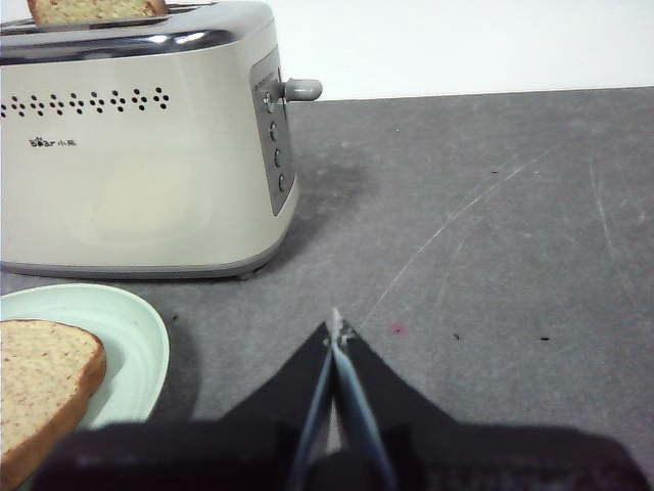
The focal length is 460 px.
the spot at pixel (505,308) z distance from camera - 0.313 m
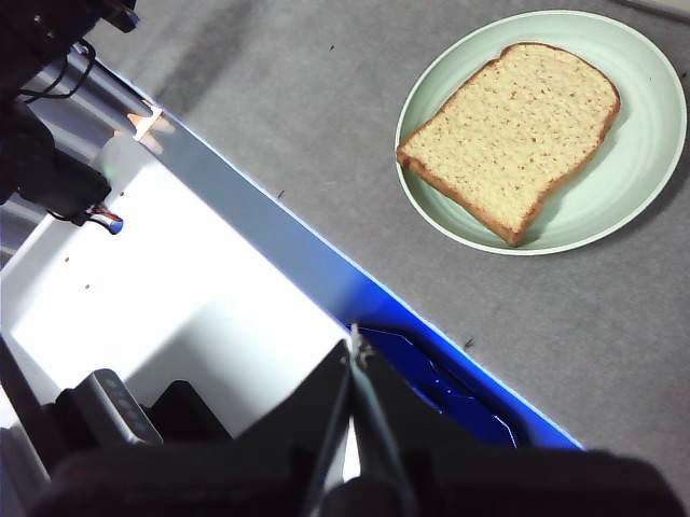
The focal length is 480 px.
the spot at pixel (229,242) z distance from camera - 0.455 m
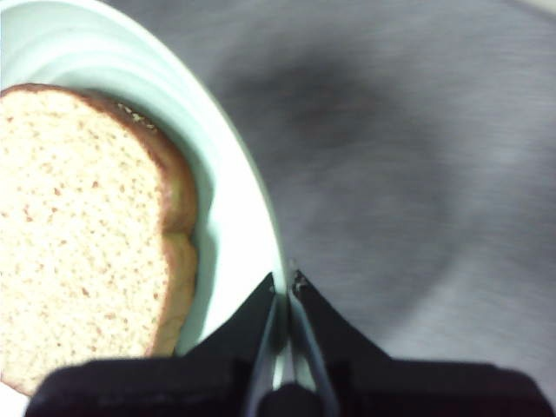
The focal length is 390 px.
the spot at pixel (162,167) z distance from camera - 0.139 m
